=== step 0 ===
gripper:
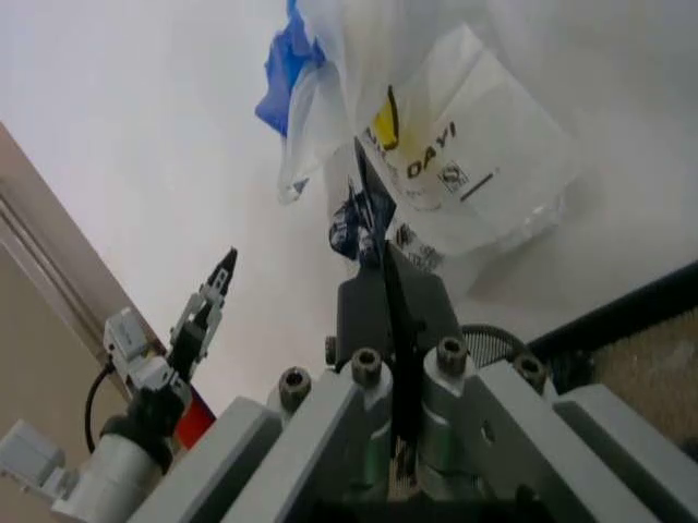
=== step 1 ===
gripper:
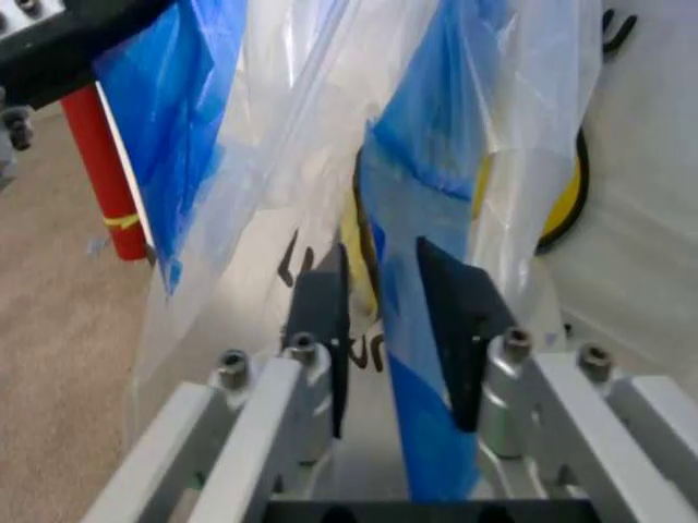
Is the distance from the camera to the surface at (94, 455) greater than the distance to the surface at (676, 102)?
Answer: yep
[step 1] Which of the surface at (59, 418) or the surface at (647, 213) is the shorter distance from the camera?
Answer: surface at (647, 213)
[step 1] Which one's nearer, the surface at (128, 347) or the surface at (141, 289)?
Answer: surface at (128, 347)
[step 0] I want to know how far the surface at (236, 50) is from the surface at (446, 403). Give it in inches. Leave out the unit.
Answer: 24.3
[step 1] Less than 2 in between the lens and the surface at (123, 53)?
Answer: nope
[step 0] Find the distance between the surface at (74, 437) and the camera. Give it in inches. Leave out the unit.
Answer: 72.6
